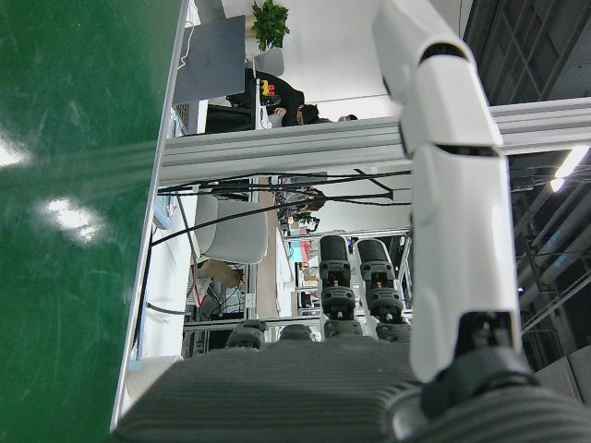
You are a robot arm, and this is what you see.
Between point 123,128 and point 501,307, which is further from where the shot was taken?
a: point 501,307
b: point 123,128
b
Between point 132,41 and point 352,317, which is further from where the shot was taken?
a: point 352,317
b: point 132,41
b
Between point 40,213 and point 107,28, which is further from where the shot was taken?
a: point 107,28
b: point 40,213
a
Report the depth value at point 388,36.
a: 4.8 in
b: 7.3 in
a
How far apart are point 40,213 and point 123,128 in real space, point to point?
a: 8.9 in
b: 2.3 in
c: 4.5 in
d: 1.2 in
c
